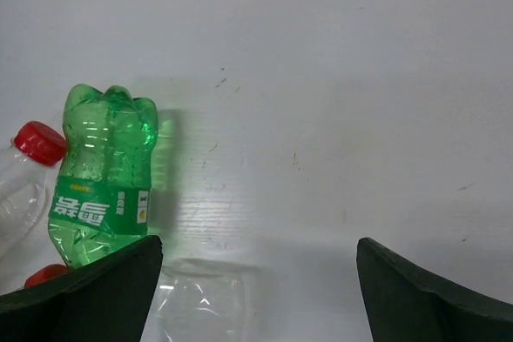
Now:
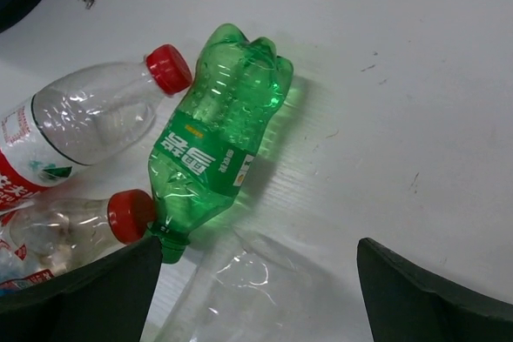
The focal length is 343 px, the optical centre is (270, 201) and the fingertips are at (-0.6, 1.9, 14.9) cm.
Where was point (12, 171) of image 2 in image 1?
out of view
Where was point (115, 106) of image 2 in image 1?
[3, 196]
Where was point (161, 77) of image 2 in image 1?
[35, 153]
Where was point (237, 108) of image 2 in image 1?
[120, 156]
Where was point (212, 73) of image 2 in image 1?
[79, 131]
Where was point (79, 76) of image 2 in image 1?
out of view
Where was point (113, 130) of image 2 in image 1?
[9, 219]
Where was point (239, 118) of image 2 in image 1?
[126, 164]
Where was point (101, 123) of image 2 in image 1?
out of view
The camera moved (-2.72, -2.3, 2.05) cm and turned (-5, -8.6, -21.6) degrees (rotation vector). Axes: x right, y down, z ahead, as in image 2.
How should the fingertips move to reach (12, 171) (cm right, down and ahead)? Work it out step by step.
In image 1: out of view, so can't triangulate
Depth by eye ≈ 24.3 cm
Right of the camera ≈ -18.6 cm
Down from the camera ≈ -2.2 cm
Offset = (right, down, depth) - fingertips = (-18.6, -2.2, 24.3) - (-0.6, 1.9, 14.9) = (-18.0, -4.1, 9.4) cm
Would the fingertips close on that exact spot? no
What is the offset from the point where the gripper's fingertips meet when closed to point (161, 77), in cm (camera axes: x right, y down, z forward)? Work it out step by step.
In image 1: (35, 153)
Lens distortion: small, but there's too little parallax to triangulate reliably
Depth by eye ≈ 23.9 cm
Right of the camera = (x - centre x) * depth / focal length = (161 - 270) * 23.9 / 343 = -7.6 cm
Down from the camera = (y - centre y) * depth / focal length = (77 - 201) * 23.9 / 343 = -8.6 cm
Offset = (right, down, depth) - fingertips = (-7.6, -8.6, 23.9) - (-0.6, 1.9, 14.9) = (-7.0, -10.5, 9.0) cm
Would the fingertips close on that exact spot? no
